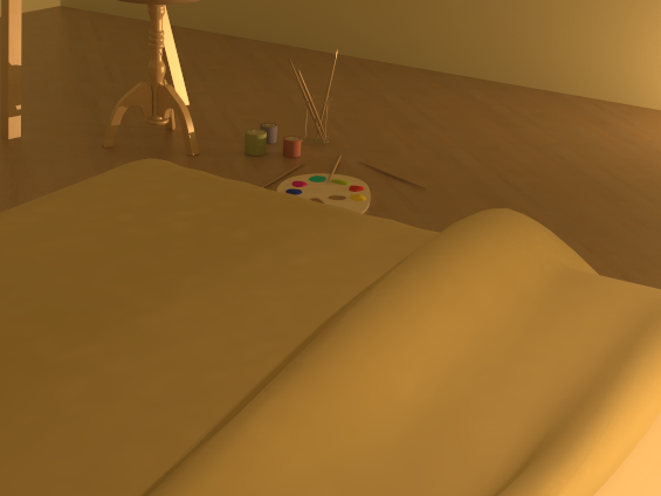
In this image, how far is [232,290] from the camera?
5.10 feet

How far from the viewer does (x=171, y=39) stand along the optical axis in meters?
3.96

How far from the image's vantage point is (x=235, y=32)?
5.29m

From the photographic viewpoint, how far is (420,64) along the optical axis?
15.9 ft

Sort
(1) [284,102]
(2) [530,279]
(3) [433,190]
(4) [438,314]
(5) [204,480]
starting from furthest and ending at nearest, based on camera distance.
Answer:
(1) [284,102]
(3) [433,190]
(2) [530,279]
(4) [438,314]
(5) [204,480]

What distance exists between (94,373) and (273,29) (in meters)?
4.07

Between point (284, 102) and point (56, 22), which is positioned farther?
point (56, 22)

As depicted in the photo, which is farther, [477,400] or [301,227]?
[301,227]

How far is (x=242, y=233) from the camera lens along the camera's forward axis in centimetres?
176

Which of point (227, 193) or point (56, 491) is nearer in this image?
point (56, 491)

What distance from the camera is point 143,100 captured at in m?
3.50

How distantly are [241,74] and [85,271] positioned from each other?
309cm

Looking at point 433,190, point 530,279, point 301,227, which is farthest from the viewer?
point 433,190

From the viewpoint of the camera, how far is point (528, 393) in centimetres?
134

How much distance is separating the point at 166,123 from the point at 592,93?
193 centimetres

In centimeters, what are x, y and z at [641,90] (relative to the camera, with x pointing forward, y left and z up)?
(440, -127, 64)

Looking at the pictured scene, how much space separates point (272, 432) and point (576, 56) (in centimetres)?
368

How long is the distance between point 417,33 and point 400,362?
3684 millimetres

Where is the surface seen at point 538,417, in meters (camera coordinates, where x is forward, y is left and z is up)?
(1.28, -0.25, -0.21)

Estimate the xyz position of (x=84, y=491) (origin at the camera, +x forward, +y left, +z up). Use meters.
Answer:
(1.07, 0.26, -0.26)

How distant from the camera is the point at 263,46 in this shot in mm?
5118

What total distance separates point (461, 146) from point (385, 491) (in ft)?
8.98

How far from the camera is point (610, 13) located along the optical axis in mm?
4360
